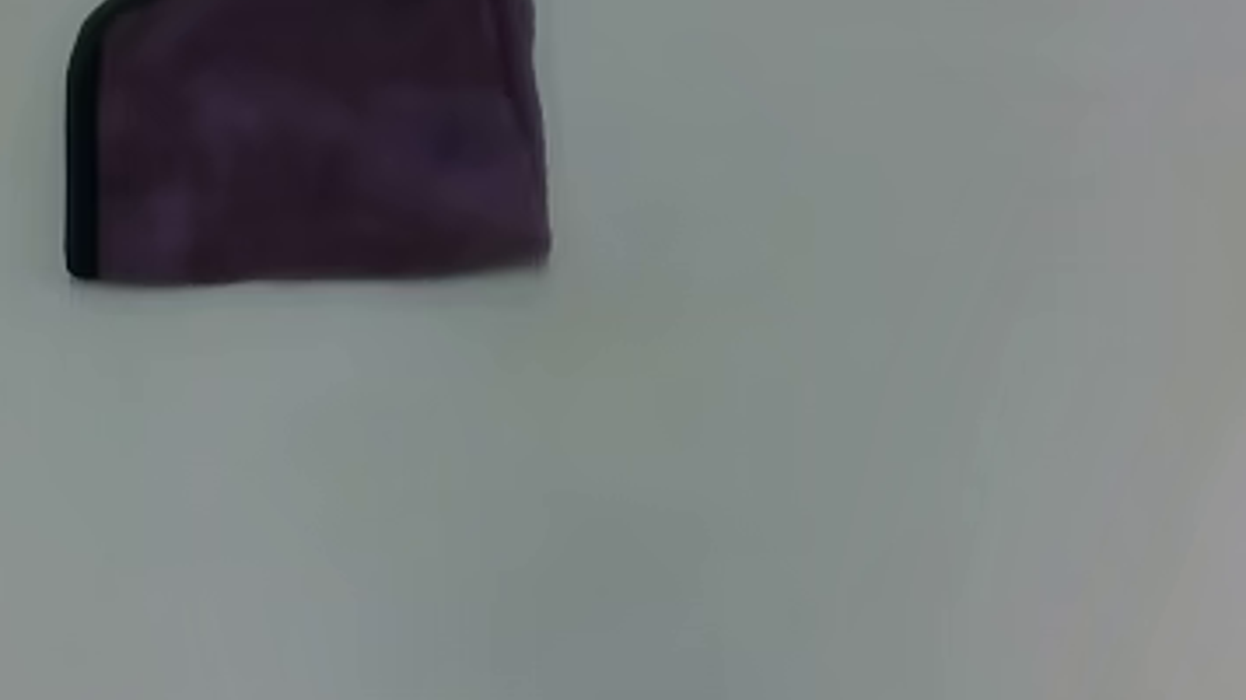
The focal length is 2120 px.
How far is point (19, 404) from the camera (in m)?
0.540
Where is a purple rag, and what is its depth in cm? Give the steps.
Location: (309, 110)
Endpoints: (71, 82), (533, 82)
Size in pixels = 533 - 71 = 462 px
Real size ≈ 12.6 cm
Distance = focal length * real size / size in pixels = 2120 * 12.6 / 462 = 57.8 cm
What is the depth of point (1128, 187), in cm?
57.5
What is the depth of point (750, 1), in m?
0.612
